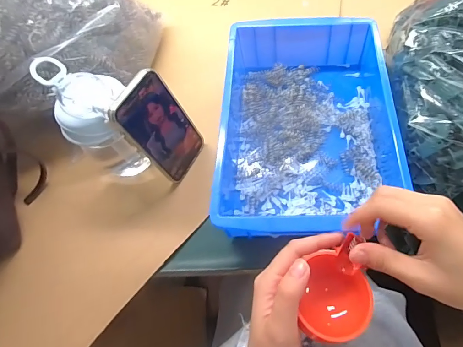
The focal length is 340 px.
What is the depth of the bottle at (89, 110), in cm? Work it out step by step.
Edges: (52, 57), (116, 176)
Physical size parallel to the image plane ≈ 16.3 cm
Apparent size = √((116 − 52)² + (176 − 57)²) = 135 px
Depth = focal length × physical size ÷ apparent size = 340 × 16.3 ÷ 135 = 41.1 cm
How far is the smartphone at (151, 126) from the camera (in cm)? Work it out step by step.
Edges: (124, 90), (195, 160)
Physical size parallel to the image plane ≈ 11.9 cm
Apparent size = √((195 − 124)² + (160 − 90)²) = 100 px
Depth = focal length × physical size ÷ apparent size = 340 × 11.9 ÷ 100 = 40.5 cm
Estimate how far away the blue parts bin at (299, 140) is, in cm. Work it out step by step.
Edges: (310, 19), (310, 235)
Physical size parallel to the image plane ≈ 27.8 cm
Apparent size = 235 − 19 = 216 px
Depth = focal length × physical size ÷ apparent size = 340 × 27.8 ÷ 216 = 43.8 cm
